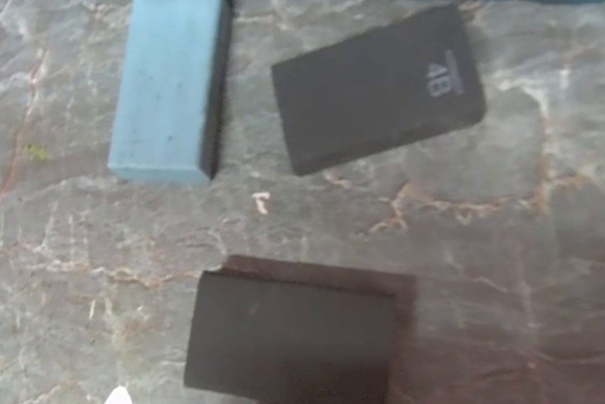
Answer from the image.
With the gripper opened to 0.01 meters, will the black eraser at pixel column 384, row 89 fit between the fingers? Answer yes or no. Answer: No.
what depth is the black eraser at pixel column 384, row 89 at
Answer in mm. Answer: Approximately 105 millimeters.
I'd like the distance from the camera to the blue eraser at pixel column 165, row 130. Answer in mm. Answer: Approximately 114 millimeters.
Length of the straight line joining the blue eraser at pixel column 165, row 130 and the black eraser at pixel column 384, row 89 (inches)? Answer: Approximately 2 inches.
